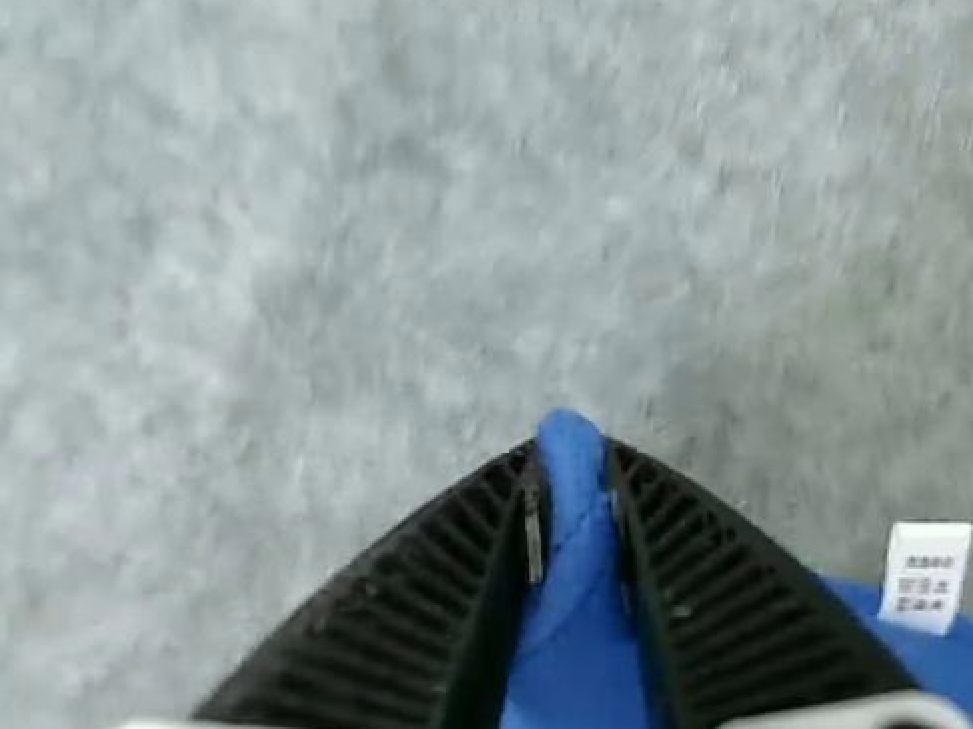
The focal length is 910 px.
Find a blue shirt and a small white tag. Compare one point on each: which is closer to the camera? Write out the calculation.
Blue shirt: pixel (580, 644), depth ≈ 12.4 cm
Small white tag: pixel (926, 568), depth ≈ 17.5 cm
Comparison: 12.4 < 17.5
Closer to the camera: blue shirt
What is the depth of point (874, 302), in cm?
17.7
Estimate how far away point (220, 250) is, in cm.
16.5
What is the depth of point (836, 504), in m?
0.177
